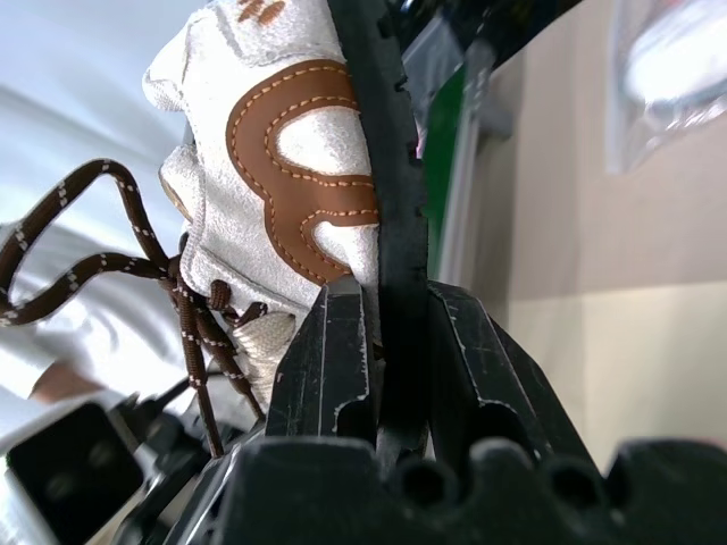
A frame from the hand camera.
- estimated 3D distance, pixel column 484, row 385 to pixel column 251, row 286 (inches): 2.8
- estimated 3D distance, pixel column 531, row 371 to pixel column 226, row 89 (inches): 3.5
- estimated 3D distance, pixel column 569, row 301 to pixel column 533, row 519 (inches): 12.5
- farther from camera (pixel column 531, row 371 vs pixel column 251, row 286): pixel column 251, row 286
